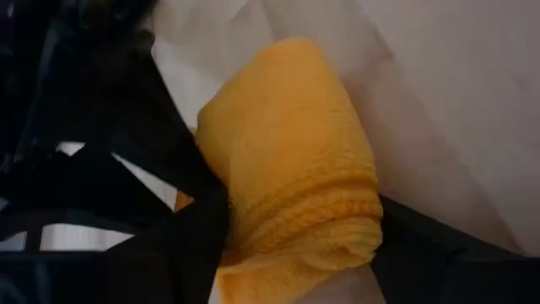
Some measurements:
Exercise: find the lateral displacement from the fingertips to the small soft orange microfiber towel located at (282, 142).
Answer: 0.7 cm to the left
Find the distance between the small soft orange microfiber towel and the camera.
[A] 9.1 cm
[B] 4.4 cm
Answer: A
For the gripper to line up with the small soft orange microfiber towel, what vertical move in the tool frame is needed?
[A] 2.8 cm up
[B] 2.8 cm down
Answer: A
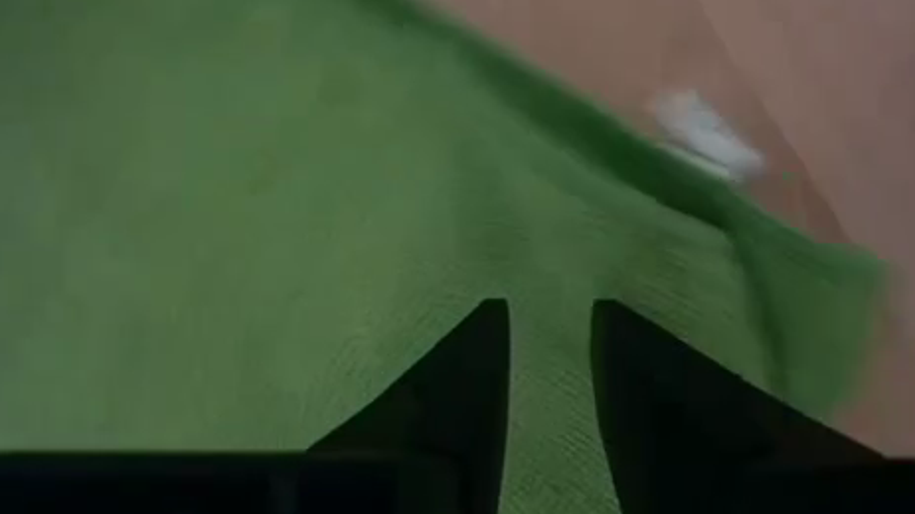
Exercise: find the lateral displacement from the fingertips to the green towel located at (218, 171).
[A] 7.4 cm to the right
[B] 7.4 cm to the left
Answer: B
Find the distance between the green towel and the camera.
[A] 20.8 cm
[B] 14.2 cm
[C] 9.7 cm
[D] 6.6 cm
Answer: B
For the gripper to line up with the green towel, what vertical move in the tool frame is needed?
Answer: 1.9 cm up
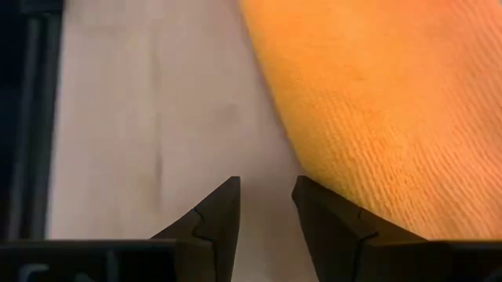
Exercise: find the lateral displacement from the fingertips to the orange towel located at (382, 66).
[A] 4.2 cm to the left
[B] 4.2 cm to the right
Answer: B
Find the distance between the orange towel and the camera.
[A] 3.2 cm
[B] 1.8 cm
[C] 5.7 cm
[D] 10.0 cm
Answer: D
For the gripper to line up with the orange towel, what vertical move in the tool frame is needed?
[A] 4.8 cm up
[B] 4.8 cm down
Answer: A
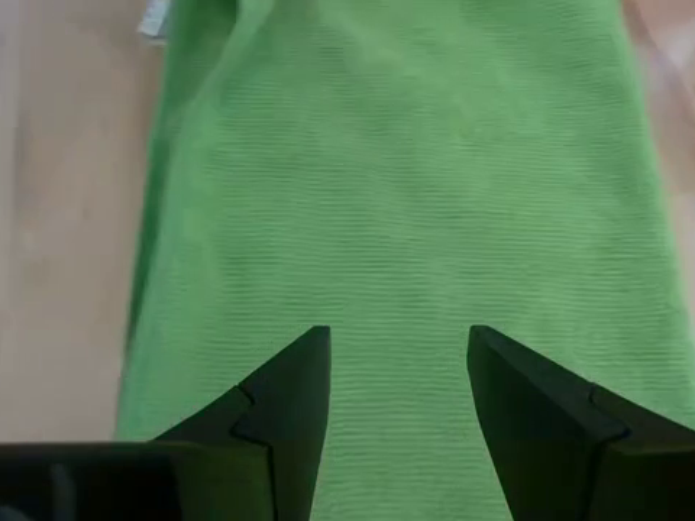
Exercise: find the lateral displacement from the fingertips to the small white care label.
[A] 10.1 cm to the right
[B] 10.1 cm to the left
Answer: B
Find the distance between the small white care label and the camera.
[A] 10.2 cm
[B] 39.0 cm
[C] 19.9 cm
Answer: C
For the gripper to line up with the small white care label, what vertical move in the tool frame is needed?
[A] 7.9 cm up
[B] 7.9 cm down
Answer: A
